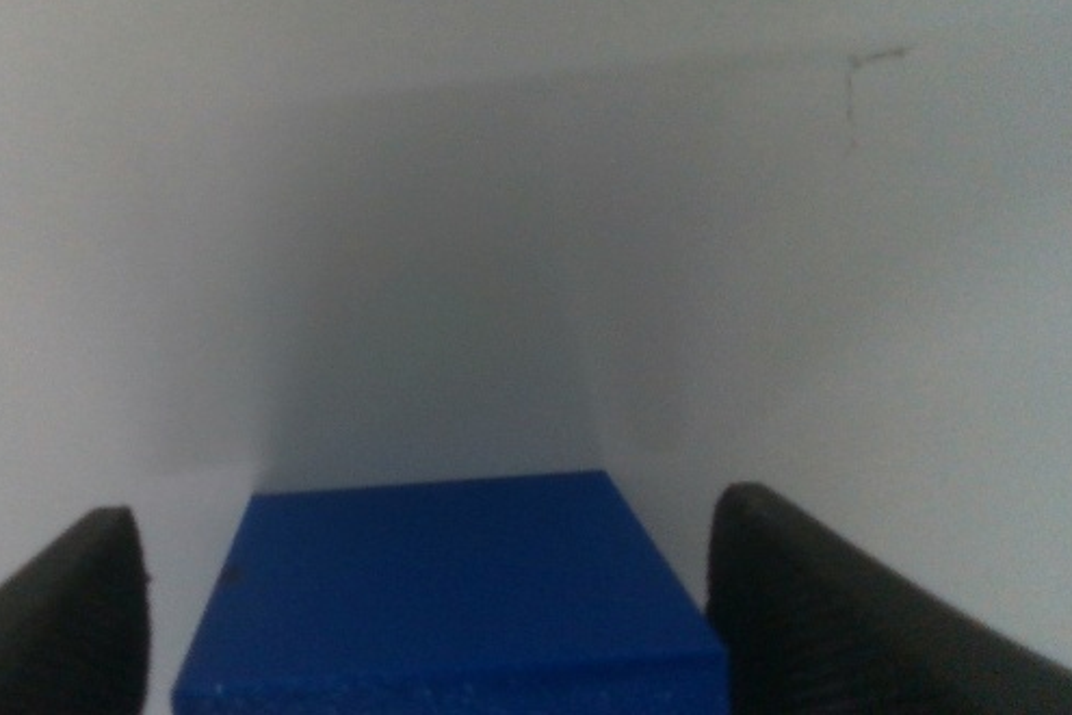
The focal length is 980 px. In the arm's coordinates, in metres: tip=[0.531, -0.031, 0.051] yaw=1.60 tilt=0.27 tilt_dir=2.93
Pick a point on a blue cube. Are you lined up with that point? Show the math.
Blue cube: pixel (447, 594)
Spot straight below the gripper: (430, 564)
Offset right in the image ≈ 0.002 m
Offset up in the image ≈ -0.003 m
Image right, in the arm's axes = (cos(yaw), sin(yaw)) = (cos(1.60), sin(1.60)) = (-0.029, 1.000)
Image up, in the arm's axes = (-sin(yaw), cos(yaw)) = (-1.000, -0.029)
Move = offset right × image right + offset up × image up = 0.002 × (-0.029, 1.000) + (-0.003) × (-1.000, -0.029) = (0.003, 0.002) m
Target = tip + move = (0.531, -0.031) + (0.003, 0.002) = (0.534, -0.029) m
Length of the move = √(0.003² + 0.002²) = 0.004 m
Lined up (within 0.02 m)? 0.004 < 0.02, so yes
